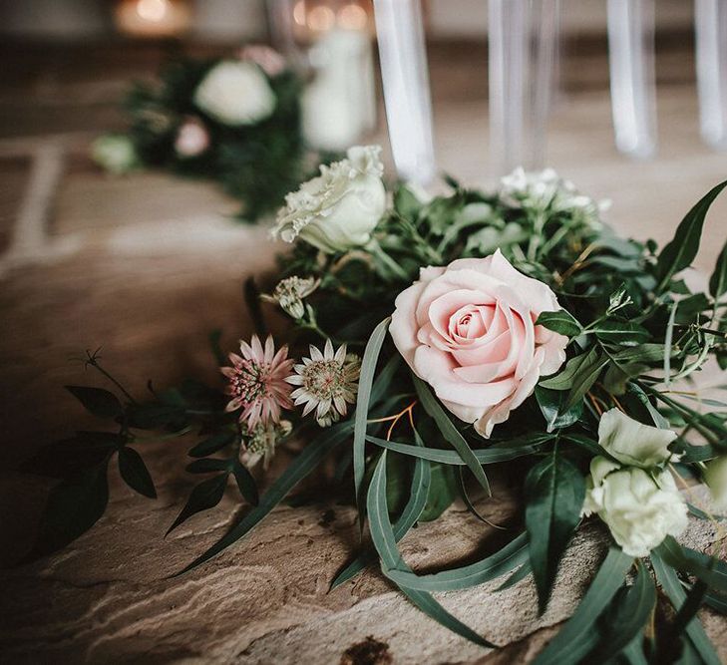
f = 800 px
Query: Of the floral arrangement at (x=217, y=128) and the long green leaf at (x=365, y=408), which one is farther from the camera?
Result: That would be the floral arrangement.
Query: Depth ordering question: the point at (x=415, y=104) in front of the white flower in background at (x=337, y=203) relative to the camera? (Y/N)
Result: N
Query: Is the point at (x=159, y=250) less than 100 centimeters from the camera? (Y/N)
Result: Y
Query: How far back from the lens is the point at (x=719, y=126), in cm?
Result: 92.2 centimeters or so.
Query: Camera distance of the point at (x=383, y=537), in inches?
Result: Depth: 13.1 inches.
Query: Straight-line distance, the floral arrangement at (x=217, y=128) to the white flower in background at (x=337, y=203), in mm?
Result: roughly 567 millimeters
